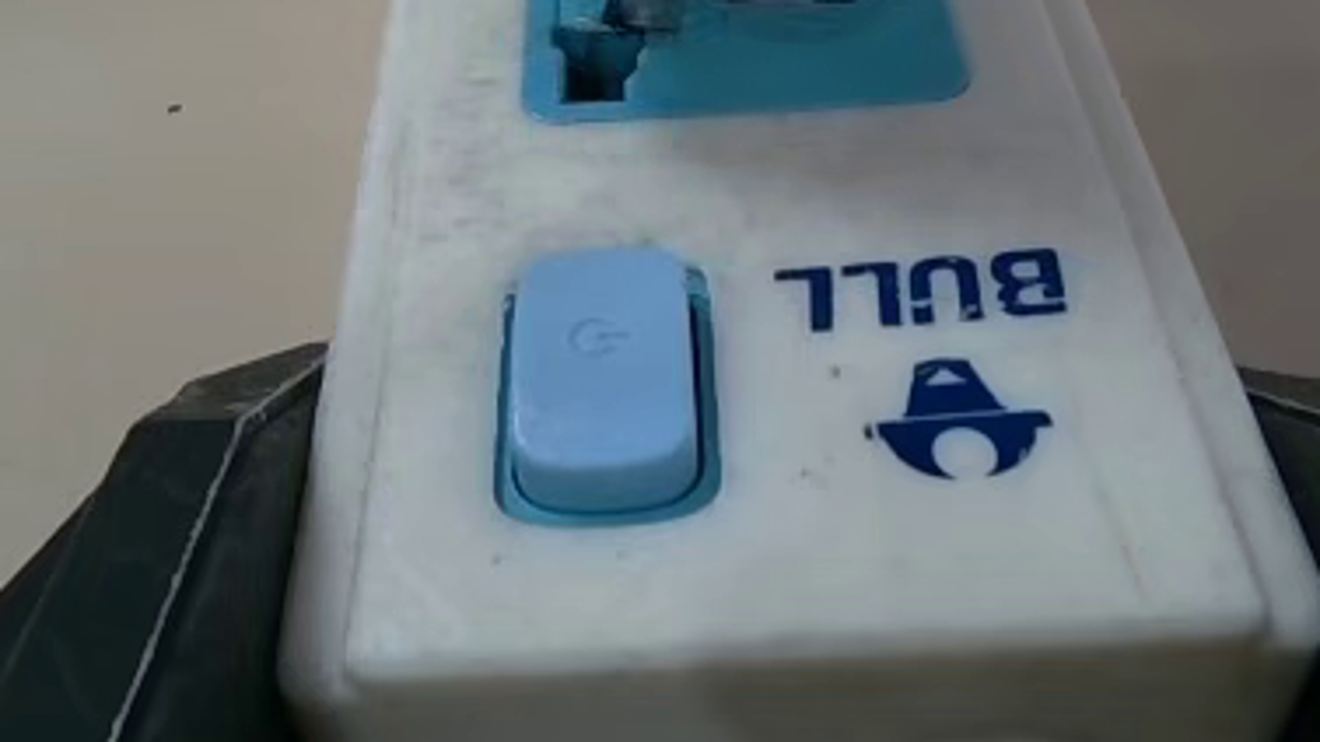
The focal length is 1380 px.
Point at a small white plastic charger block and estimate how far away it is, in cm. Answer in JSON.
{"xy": [996, 579], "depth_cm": 7.0}
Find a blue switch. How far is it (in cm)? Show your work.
Position in the image: (607, 425)
Edge pixels: (505, 379), (698, 379)
Size in pixels = 698 - 505 = 193 px
Real size ≈ 1.1 cm
Depth = focal length × real size / size in pixels = 1380 × 1.1 / 193 = 7.9 cm
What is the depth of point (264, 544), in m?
0.072
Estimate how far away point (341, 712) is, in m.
0.069
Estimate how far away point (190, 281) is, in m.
0.124
